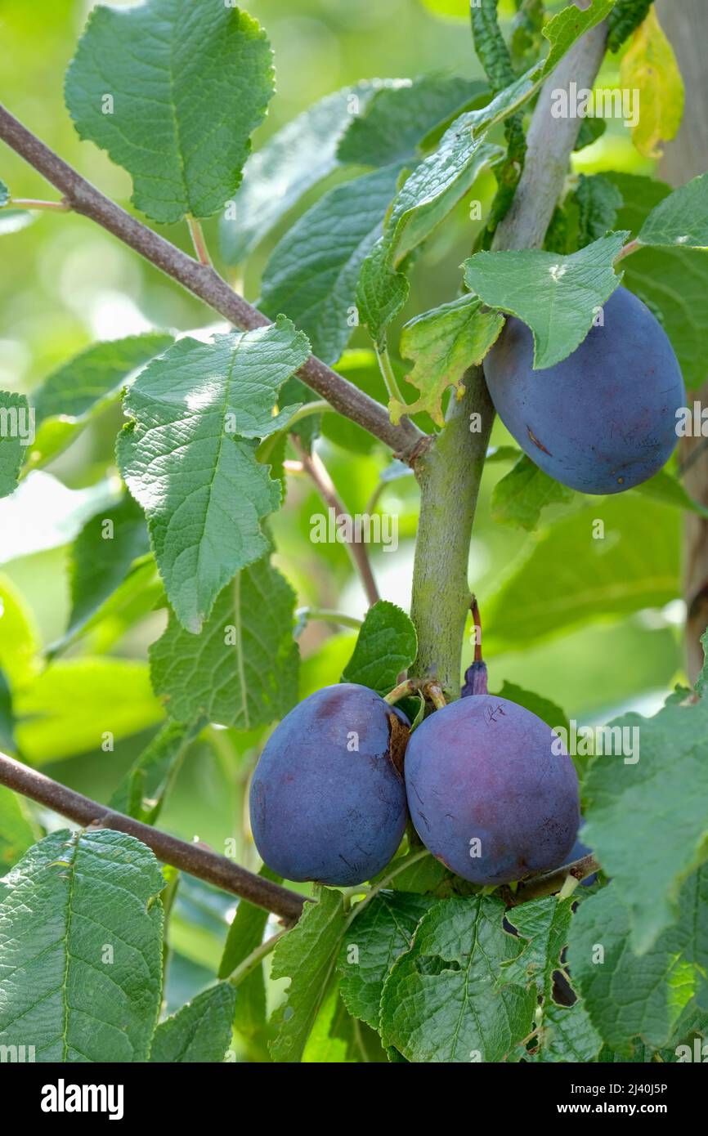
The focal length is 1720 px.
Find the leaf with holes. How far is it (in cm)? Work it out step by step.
Pixel: (456, 988)
Edges: (439, 1061), (478, 896)
Size in pixels = √((478 - 439)² + (1061 - 896)²) = 170 px
Real size ≈ 3.7 cm
Distance = focal length × real size / size in pixels = 1720 × 3.7 / 170 = 37.4 cm
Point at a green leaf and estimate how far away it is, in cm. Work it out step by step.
Pixel: (208, 457)
Edges: (181, 623), (229, 337)
Size in pixels = √((229 - 181)² + (623 - 337)²) = 290 px
Real size ≈ 6.0 cm
Distance = focal length × real size / size in pixels = 1720 × 6.0 / 290 = 35.6 cm
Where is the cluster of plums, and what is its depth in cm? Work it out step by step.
Pixel: (439, 785)
Edges: (253, 785), (577, 792)
Size in pixels = √((577 - 253)² + (792 - 785)²) = 324 px
Real size ≈ 7.0 cm
Distance = focal length × real size / size in pixels = 1720 × 7.0 / 324 = 37.2 cm
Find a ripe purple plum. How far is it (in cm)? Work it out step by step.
Pixel: (593, 399)
Edges: (493, 399), (684, 399)
Size in pixels = 684 - 493 = 191 px
Real size ≈ 4.2 cm
Distance = focal length × real size / size in pixels = 1720 × 4.2 / 191 = 37.8 cm
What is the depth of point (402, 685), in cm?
38.9
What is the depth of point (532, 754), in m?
0.364
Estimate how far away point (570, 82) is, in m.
0.420
